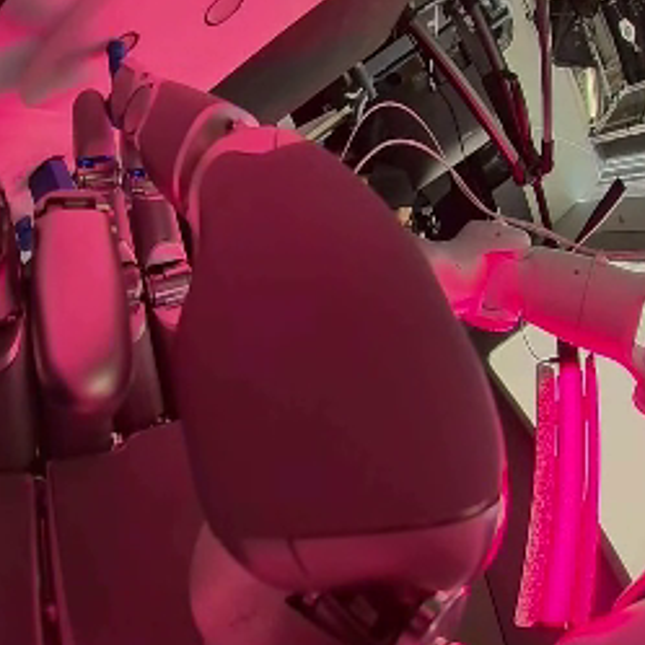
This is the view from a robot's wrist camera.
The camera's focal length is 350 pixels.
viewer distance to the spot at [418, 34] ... 0.52 m.
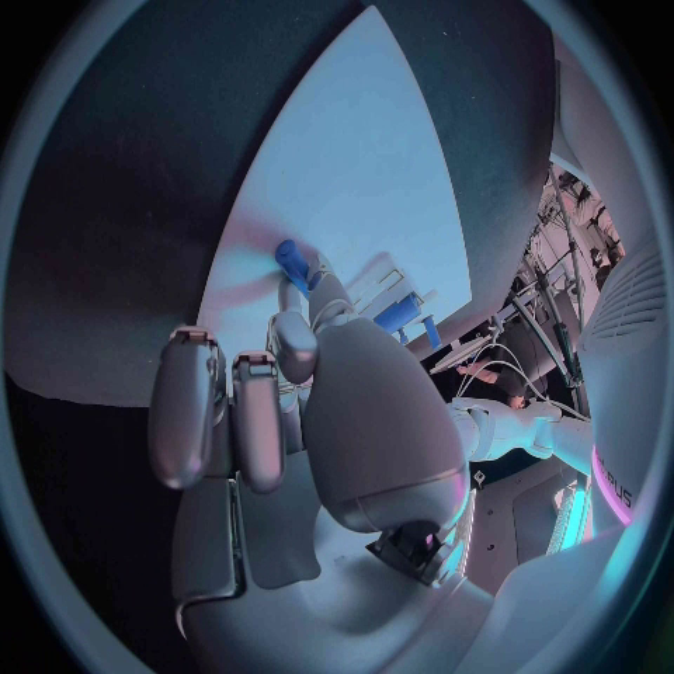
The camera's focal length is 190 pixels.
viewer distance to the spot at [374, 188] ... 0.10 m.
